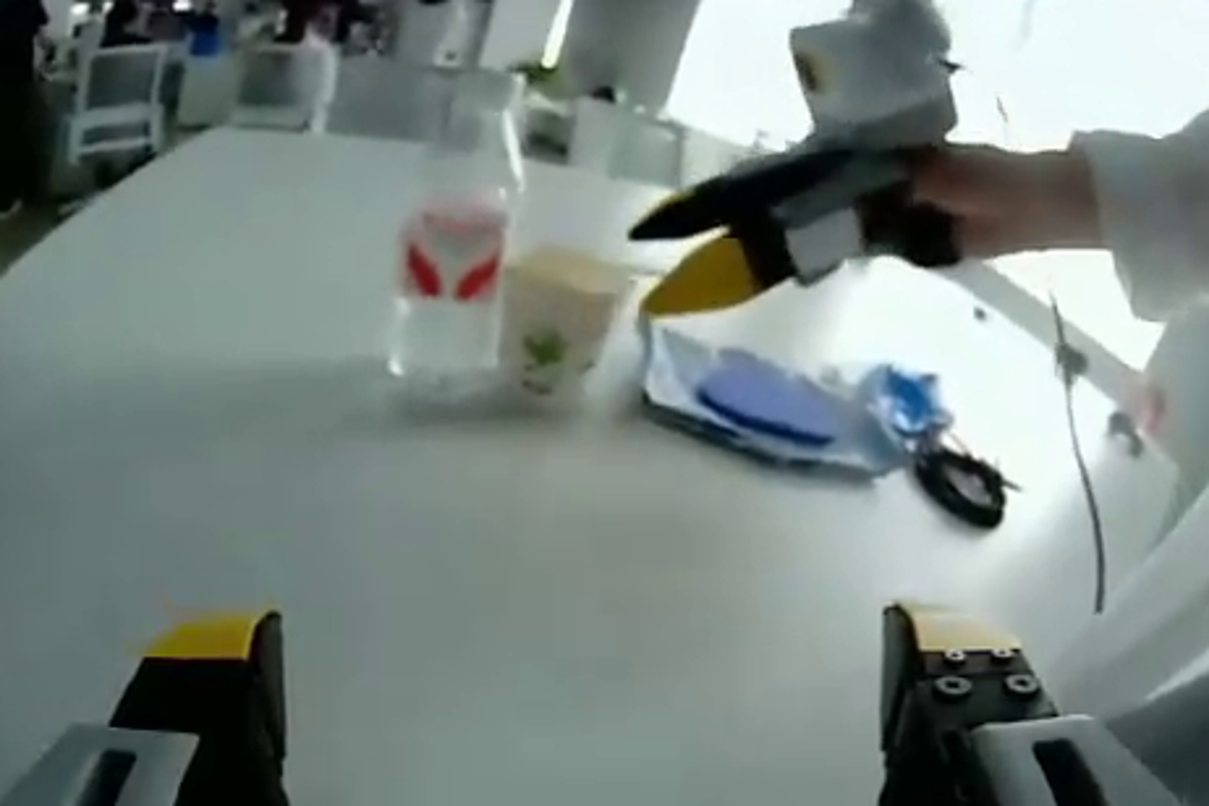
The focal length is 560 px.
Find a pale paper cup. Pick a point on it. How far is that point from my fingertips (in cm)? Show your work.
Where the fingertips would meet: pixel (556, 594), depth ≈ 12.4 cm
Pale paper cup: pixel (561, 297), depth ≈ 27.5 cm
Forward = object depth - fingertip depth = 27.5 - 12.4 = 15.1 cm
Right of the fingertips ≈ -0.1 cm
Down from the fingertips ≈ -9.2 cm
Straight-line distance = sqrt(forward^2 + right^2 + down^2) = sqrt(15.1^2 + (-0.1)^2 + (-9.2)^2) = 17.7 cm
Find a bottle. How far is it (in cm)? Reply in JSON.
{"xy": [451, 247], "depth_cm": 24.9}
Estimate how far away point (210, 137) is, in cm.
75.4
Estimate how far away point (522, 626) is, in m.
0.194
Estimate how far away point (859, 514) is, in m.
0.311
